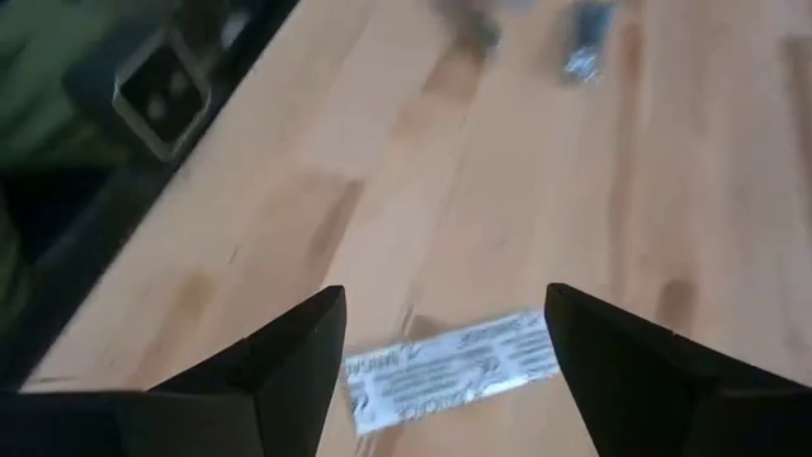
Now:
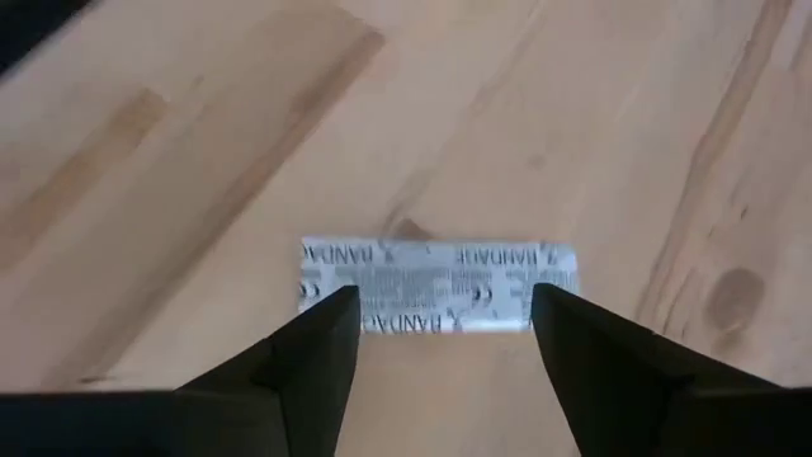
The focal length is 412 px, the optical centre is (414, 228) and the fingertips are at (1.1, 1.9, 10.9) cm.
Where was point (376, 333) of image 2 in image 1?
[418, 417]
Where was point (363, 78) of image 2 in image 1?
[355, 217]
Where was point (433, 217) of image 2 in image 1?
[435, 315]
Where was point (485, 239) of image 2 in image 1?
[478, 321]
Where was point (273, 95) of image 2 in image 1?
[293, 248]
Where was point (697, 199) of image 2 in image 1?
[623, 239]
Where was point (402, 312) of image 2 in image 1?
[433, 396]
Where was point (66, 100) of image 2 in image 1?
[143, 291]
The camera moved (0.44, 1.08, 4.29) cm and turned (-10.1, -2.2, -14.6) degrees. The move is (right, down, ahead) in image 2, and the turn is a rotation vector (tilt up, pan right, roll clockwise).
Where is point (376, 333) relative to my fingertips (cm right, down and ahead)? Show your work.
Same point in image 1: (418, 417)
Lens distortion: small
Without the rotation = (418, 417) rotated by (10.1, 2.2, 14.6) degrees = (397, 333)
Disparity in x = 397 − 376 = 21 px
Pixels from centre = 397 − 414 = -17 px
Depth = (focal length × move right − pixels from centre × move ahead) / disparity = (412 × 0.44 − (-17) × 4.29) / 21 = (181.28 − (-72.93)) / 21 = 254.21 / 21 = 12.1 cm
Right of the camera = (x − centre x) × depth / focal length = (376 − 414) × 12.1 / 412 = -1.1 cm
Down from the camera = (y − centre y) × depth / focal length = (333 − 228) × 12.1 / 412 = 3.1 cm
From the fingertips = (right, down, depth) − fingertips = (-1.1, 3.1, 12.1) − (1.1, 1.9, 10.9) = (-2.2, 1.2, 1.2) cm
Between the fingers? maybe
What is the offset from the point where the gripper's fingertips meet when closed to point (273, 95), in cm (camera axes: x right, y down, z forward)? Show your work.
Same point in image 1: (293, 248)
Lens distortion: small
Without the rotation = (293, 248) rotated by (10.1, 2.2, 14.6) degrees = (316, 147)
Disparity in y = 147 − 95 = 52 px
Pixels from centre = 147 − 228 = -81 px
Depth = (focal length × move down − pixels from centre × move ahead) / disparity = (412 × 1.08 − (-81) × 4.29) / 52 = (444.96 − (-347.49)) / 52 = 792.45 / 52 = 15.2 cm
Right of the camera = (x − centre x) × depth / focal length = (273 − 414) × 15.2 / 412 = -5.2 cm
Down from the camera = (y − centre y) × depth / focal length = (95 − 228) × 15.2 / 412 = -4.9 cm
From the fingertips = (right, down, depth) − fingertips = (-5.2, -4.9, 15.2) − (1.1, 1.9, 10.9) = (-6.3, -6.8, 4.3) cm
Between the fingers? no
